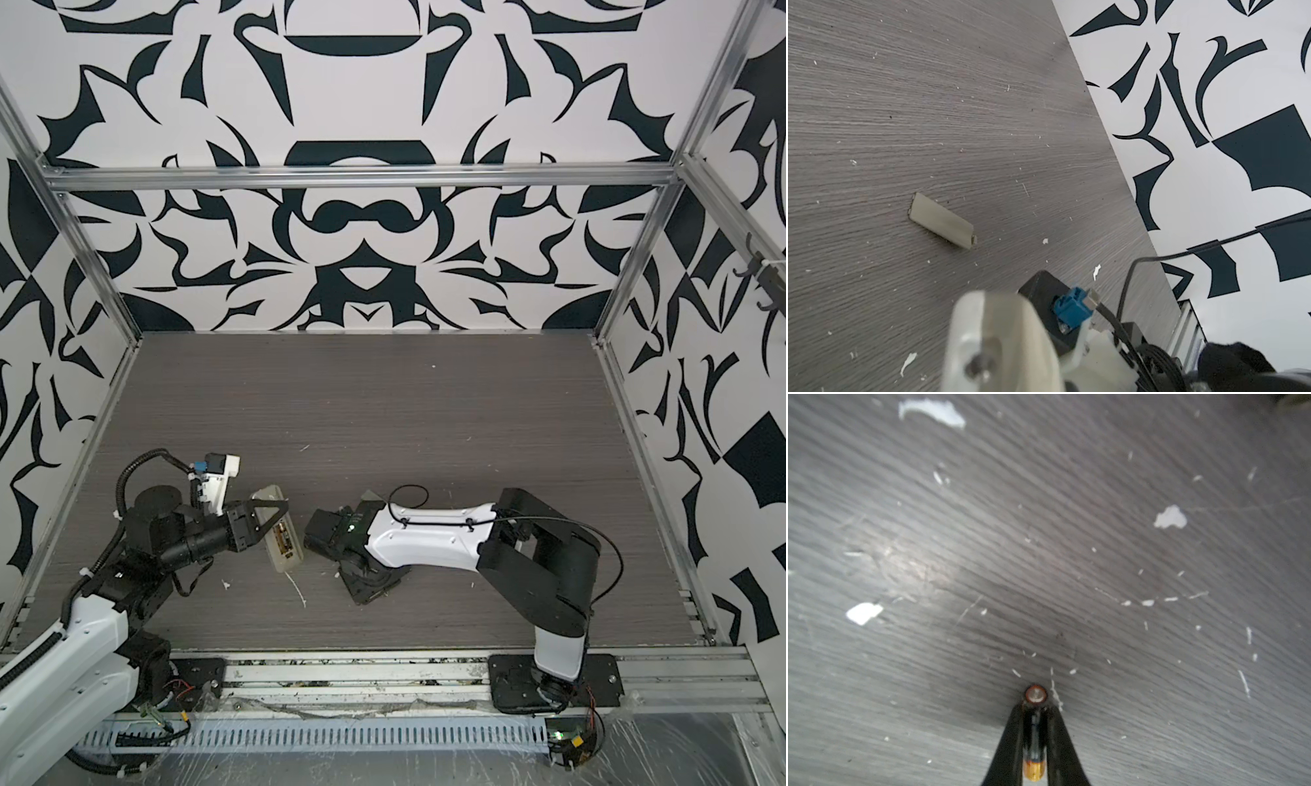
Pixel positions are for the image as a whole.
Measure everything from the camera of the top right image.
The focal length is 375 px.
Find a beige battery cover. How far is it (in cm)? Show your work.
Pixel: (942, 222)
Endpoints: (911, 203), (976, 242)
Span in pixels = sqrt((976 - 911)**2 + (242 - 203)**2) = 76 px
Physical span ~ 6.0 cm
Depth = focal length * physical span / span in pixels = 375 * 6.0 / 76 = 29.6 cm
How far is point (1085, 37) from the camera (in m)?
0.820
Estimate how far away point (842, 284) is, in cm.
21.9
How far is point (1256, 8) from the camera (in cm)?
65.4
